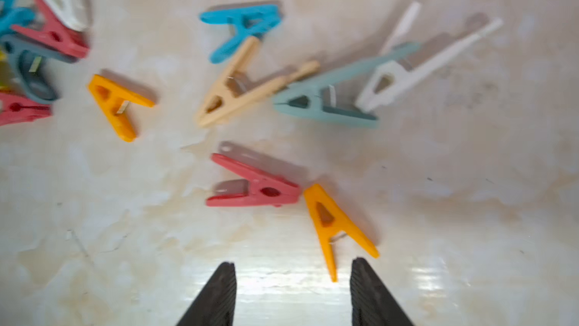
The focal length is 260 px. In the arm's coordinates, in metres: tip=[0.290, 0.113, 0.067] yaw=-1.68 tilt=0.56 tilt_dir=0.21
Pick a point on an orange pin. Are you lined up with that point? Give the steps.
Orange pin: pixel (332, 226)
Spot straight below the gripper: (314, 234)
Offset right in the image ≈ 0.010 m
Offset up in the image ≈ 0.004 m
Image right, in the arm's axes = (cos(yaw), sin(yaw)) = (cos(-1.68), sin(-1.68)) = (-0.109, -0.994)
Image up, in the arm's axes = (-sin(yaw), cos(yaw)) = (0.994, -0.109)
Move = offset right · image right + offset up · image up = 0.010 · (-0.109, -0.994) + 0.004 · (0.994, -0.109) = (0.003, -0.010) m
Target = tip + move = (0.290, 0.113) + (0.003, -0.010) = (0.293, 0.103) m
Length of the move = √(0.003² + (-0.010)²) = 0.010 m
Lined up (within 0.02 m)? 0.010 < 0.02, so yes
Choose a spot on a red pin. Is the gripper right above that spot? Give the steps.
Red pin: pixel (256, 189)
Spot straight below the gripper: (314, 234)
Offset right in the image ≈ -0.034 m
Offset up in the image ≈ 0.023 m
Image right, in the arm's axes = (cos(yaw), sin(yaw)) = (cos(-1.68), sin(-1.68)) = (-0.109, -0.994)
Image up, in the arm's axes = (-sin(yaw), cos(yaw)) = (0.994, -0.109)
Move = offset right · image right + offset up · image up = -0.034 · (-0.109, -0.994) + 0.023 · (0.994, -0.109) = (0.027, 0.031) m
Target = tip + move = (0.290, 0.113) + (0.027, 0.031) = (0.317, 0.144) m
Length of the move = √(0.027² + 0.031²) = 0.041 m
Lined up (within 0.02 m)? 0.041 ≥ 0.02, so no
